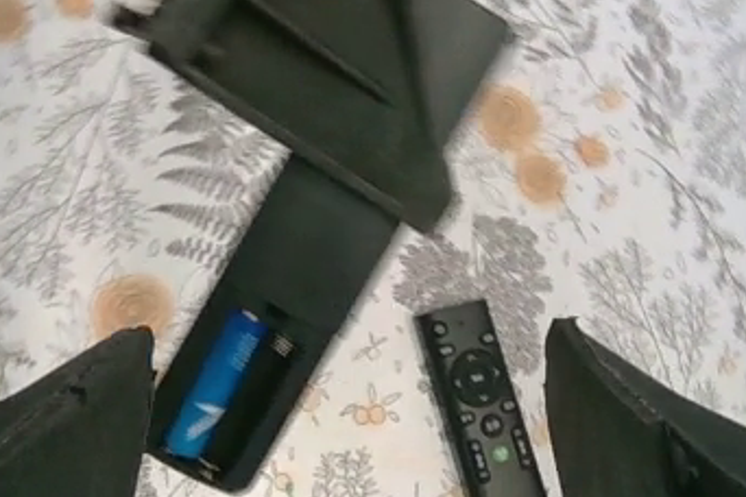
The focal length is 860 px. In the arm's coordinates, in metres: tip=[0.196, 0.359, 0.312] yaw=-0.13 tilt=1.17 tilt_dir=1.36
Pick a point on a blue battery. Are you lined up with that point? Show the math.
Blue battery: at (221, 373)
Spot straight below the gripper: (287, 398)
Error right in the picture ≈ -0.019 m
Error up in the picture ≈ 0.006 m
Picture right, in the arm's axes = (cos(yaw), sin(yaw)) = (cos(-0.13), sin(-0.13)) = (0.992, -0.130)
Picture up, in the arm's axes = (-sin(yaw), cos(yaw)) = (0.130, 0.992)
Move = error right × picture right + error up × picture up = -0.019 × (0.992, -0.130) + 0.006 × (0.130, 0.992) = (-0.018, 0.008) m
New position = tip + move = (0.196, 0.359) + (-0.018, 0.008) = (0.178, 0.367) m
Length of the move = √((-0.018)² + 0.008²) = 0.01970 m
Lined up (within 0.02 m)? 0.01970 < 0.02, so yes
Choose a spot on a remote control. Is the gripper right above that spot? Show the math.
Remote control: at (474, 389)
Spot straight below the gripper: (287, 398)
Error right in the picture ≈ 0.119 m
Error up in the picture ≈ 0.027 m
Picture right, in the arm's axes = (cos(yaw), sin(yaw)) = (cos(-0.13), sin(-0.13)) = (0.992, -0.130)
Picture up, in the arm's axes = (-sin(yaw), cos(yaw)) = (0.130, 0.992)
Move = error right × picture right + error up × picture up = 0.119 × (0.992, -0.130) + 0.027 × (0.130, 0.992) = (0.122, 0.011) m
New position = tip + move = (0.196, 0.359) + (0.122, 0.011) = (0.318, 0.370) m
Length of the move = √(0.122² + 0.011²) = 0.122 m
Lined up (within 0.02 m)? 0.122 ≥ 0.02, so no
